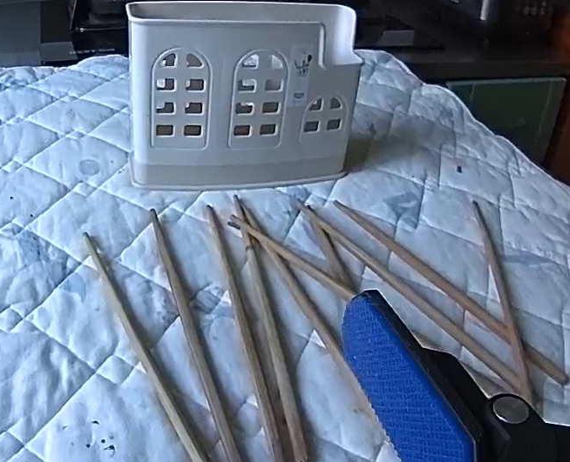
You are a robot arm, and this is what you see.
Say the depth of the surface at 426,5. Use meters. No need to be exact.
around 1.25 metres
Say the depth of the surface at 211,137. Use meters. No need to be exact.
around 0.42 metres
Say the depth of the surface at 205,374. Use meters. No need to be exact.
around 0.29 metres
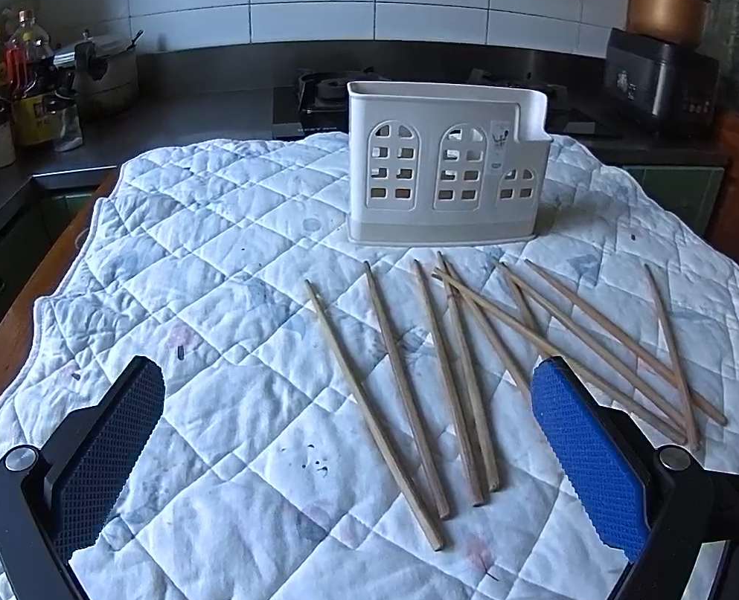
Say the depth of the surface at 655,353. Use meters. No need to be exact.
around 0.32 metres
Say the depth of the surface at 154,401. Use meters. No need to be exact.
around 0.10 metres
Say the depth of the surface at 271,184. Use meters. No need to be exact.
around 0.54 metres
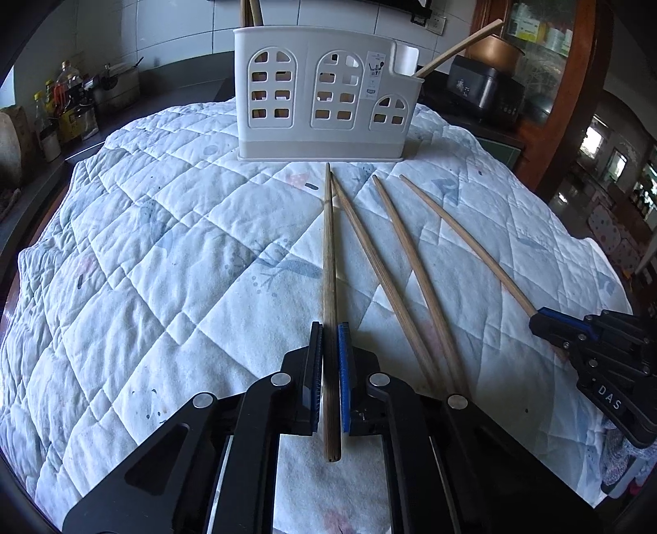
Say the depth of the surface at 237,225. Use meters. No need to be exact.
around 0.18 metres
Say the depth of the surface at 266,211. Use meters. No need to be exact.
around 0.19 metres
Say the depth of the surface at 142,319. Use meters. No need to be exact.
around 0.12 metres
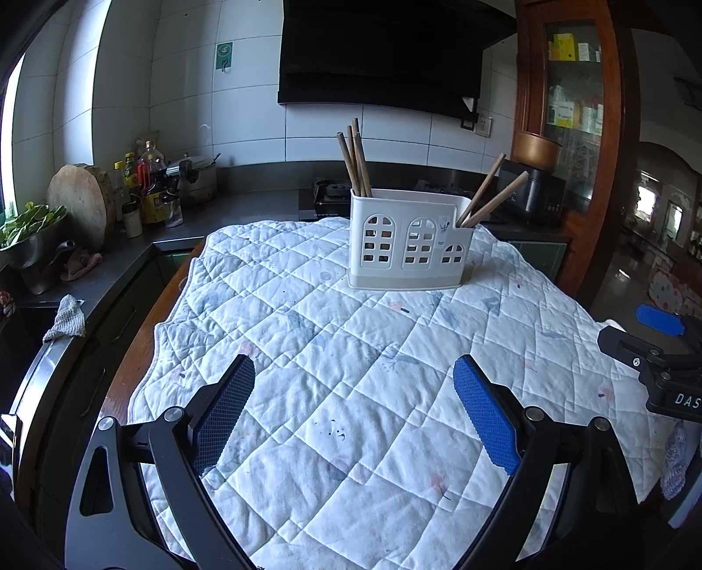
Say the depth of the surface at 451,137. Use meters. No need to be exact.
around 1.11 metres
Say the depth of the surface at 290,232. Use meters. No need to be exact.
around 0.61 metres
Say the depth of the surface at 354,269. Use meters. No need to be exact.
around 0.40 metres
